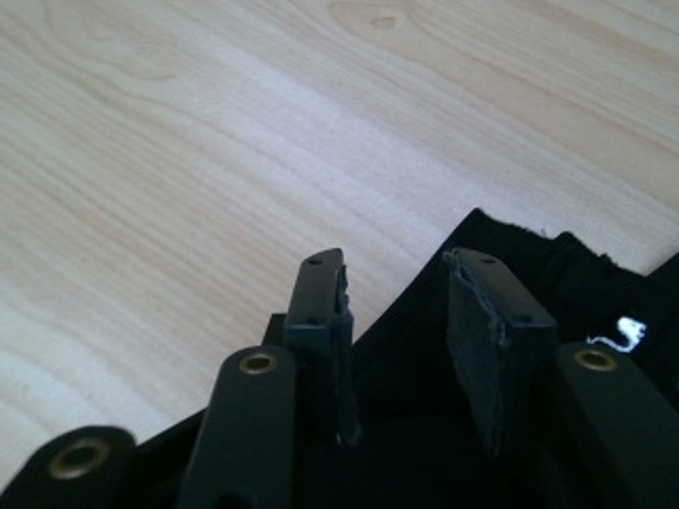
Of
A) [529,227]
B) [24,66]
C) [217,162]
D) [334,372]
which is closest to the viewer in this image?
[334,372]

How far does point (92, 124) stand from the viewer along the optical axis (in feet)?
0.592

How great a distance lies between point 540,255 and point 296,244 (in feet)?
0.251

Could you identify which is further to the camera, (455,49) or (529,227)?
(455,49)

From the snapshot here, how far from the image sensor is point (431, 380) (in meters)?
0.116

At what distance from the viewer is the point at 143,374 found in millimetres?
148

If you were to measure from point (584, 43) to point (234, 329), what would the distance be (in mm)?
161

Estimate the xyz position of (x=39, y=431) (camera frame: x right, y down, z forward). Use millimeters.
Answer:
(-93, 55, 146)

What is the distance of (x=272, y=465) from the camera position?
51 millimetres

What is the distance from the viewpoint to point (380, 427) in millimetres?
115

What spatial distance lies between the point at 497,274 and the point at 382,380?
4.7cm

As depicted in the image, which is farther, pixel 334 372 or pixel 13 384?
pixel 13 384

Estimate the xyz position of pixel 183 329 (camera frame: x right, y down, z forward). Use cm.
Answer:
(-5.0, 2.4, 15.0)

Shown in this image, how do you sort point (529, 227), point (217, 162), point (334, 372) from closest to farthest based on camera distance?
point (334, 372) → point (529, 227) → point (217, 162)

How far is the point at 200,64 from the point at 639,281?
0.559ft

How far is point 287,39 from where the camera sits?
0.182m

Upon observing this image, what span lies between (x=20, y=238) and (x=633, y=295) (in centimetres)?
19.8

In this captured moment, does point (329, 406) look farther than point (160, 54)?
No

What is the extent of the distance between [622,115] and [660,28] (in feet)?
0.135

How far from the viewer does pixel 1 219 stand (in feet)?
0.563

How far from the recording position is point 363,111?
168 mm

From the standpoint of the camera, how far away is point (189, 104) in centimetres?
17.8

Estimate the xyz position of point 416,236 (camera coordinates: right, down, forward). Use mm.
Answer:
(25, -6, 150)
